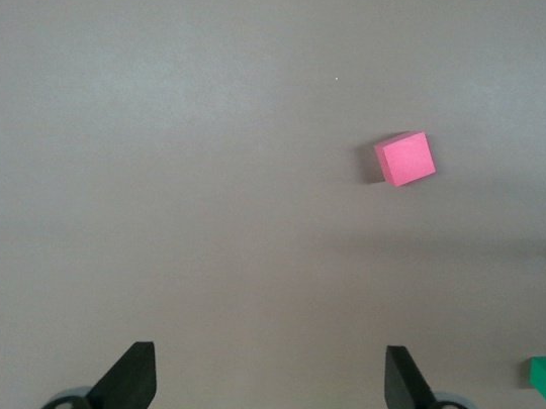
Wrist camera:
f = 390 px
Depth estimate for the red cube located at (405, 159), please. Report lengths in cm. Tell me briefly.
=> The red cube located at (405, 159) sits about 53.2 cm away.
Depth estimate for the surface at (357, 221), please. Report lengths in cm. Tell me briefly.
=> The surface at (357, 221) sits about 61.4 cm away.
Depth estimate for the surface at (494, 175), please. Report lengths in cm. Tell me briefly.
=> The surface at (494, 175) sits about 58.6 cm away.
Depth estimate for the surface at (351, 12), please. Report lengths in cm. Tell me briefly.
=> The surface at (351, 12) sits about 55.7 cm away.
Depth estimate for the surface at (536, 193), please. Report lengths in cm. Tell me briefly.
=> The surface at (536, 193) sits about 58.7 cm away.
